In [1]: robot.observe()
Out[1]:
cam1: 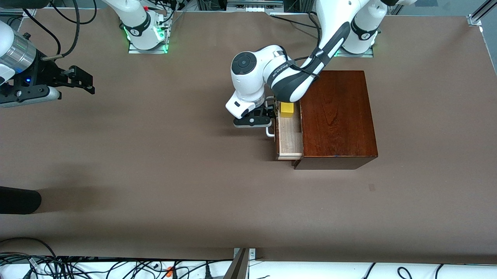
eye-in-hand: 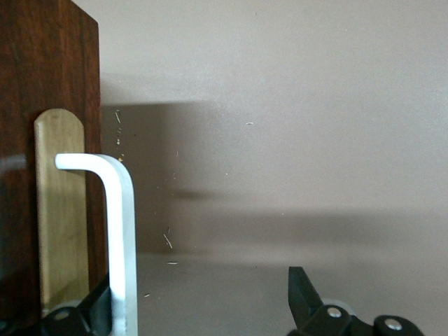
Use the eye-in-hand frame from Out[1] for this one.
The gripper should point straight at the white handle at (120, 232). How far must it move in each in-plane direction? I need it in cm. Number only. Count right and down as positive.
(-3.6, -3.9)
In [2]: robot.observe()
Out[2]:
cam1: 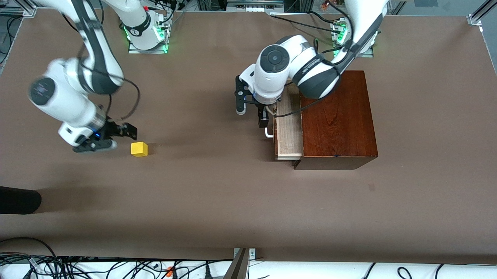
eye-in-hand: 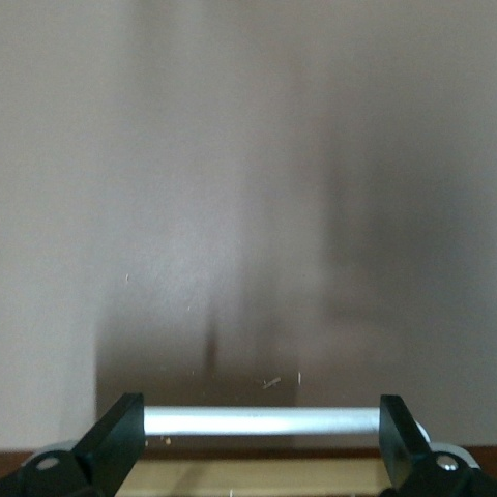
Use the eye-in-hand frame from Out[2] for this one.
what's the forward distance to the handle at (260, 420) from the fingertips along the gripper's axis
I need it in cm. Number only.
7.0
